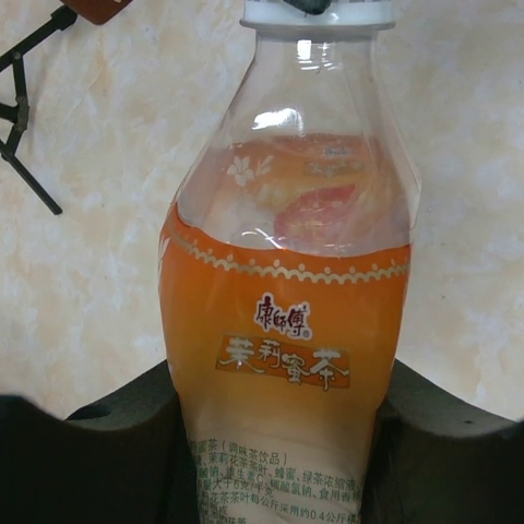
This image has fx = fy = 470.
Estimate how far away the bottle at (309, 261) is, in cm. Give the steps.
Physical size ≈ 4.7 cm
Endpoints: (159, 261), (409, 261)
Size in pixels = 409 − 159 = 250 px
Distance from the camera = focal length × physical size ÷ size in pixels = 470 × 4.7 ÷ 250 = 8.8 cm
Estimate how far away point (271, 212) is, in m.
0.08
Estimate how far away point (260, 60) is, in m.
0.09
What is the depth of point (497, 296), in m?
0.26
